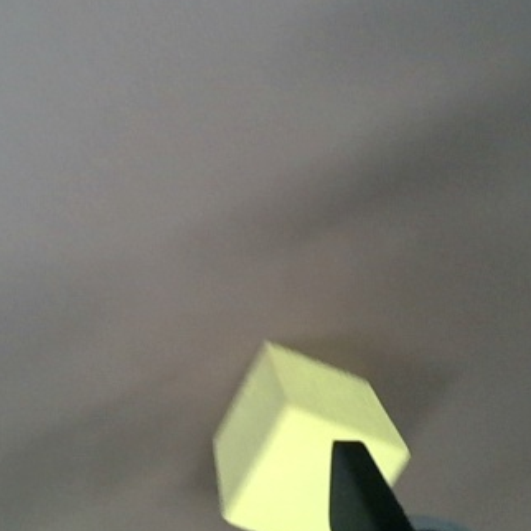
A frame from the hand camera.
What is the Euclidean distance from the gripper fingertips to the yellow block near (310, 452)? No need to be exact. 121 mm.
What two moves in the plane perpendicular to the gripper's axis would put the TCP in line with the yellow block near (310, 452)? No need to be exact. 63 mm to the right, 38 mm down.
